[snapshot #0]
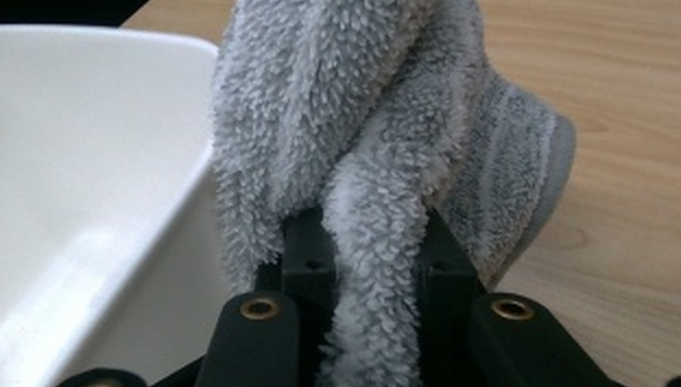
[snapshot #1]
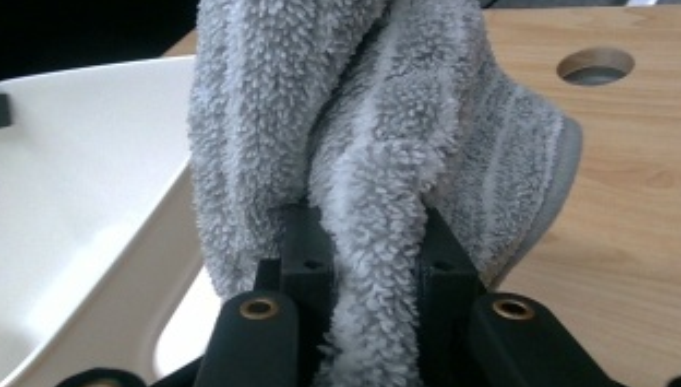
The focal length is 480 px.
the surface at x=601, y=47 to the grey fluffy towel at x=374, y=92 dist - 358 mm
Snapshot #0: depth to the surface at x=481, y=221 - 119 mm
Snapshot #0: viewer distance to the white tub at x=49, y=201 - 291 mm
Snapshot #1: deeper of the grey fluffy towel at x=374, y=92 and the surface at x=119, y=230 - the surface at x=119, y=230
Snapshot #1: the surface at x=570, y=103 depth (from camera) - 346 mm
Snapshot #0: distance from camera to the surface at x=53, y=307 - 285 mm
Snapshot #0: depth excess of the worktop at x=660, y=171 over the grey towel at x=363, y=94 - 129 mm
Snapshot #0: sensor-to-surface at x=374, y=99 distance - 92 mm
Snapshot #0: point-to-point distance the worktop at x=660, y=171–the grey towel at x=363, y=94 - 188 mm
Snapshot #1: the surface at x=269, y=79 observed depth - 87 mm
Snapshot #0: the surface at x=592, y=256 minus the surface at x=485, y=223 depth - 83 mm
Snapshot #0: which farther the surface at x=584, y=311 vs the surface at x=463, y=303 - the surface at x=584, y=311
